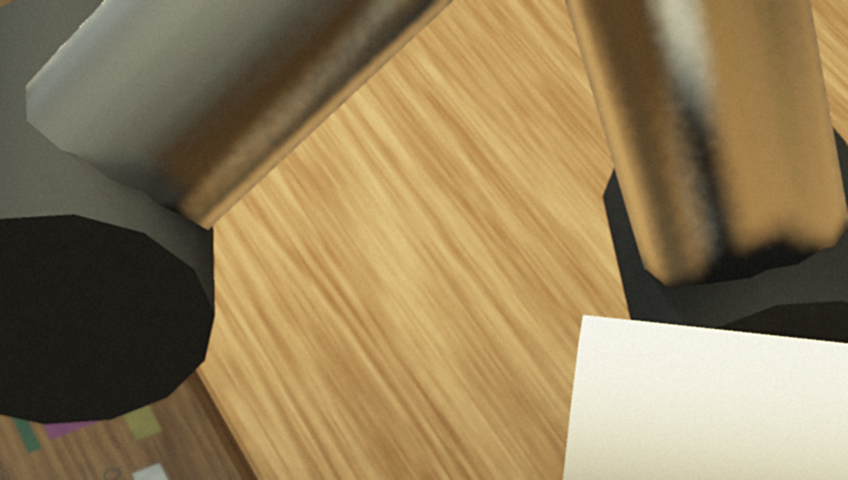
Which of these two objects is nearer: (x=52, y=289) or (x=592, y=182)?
(x=52, y=289)

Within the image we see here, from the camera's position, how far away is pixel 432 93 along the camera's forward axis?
0.967 meters

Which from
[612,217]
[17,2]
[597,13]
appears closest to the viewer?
[597,13]

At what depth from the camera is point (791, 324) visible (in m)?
0.633

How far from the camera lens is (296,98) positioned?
55.9 centimetres

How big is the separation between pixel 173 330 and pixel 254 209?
12.33 inches

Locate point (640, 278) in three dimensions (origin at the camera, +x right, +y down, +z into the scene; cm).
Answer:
(7.9, 1.4, 68.0)

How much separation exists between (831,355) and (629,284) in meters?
0.341

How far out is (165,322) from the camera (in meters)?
0.593

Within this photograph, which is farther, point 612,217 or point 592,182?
point 592,182

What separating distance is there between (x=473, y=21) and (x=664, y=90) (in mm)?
439

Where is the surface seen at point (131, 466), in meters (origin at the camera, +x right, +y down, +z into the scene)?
(-0.282, 0.218, 1.792)

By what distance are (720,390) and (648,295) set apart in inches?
13.05

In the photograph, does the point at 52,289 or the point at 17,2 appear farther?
the point at 17,2

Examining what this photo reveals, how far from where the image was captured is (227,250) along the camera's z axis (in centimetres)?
88.7

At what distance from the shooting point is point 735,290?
0.637 meters

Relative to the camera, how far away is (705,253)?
63.2cm

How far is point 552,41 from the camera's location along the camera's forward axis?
99.6cm

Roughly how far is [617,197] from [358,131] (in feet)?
0.850

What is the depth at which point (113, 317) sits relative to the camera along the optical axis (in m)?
0.589

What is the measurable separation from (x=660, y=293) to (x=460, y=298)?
21.3 cm

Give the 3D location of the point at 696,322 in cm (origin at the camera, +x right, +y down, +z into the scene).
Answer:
(9.4, 2.8, 64.0)

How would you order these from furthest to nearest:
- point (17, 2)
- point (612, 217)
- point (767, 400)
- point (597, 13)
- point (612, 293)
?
point (612, 293), point (612, 217), point (17, 2), point (597, 13), point (767, 400)
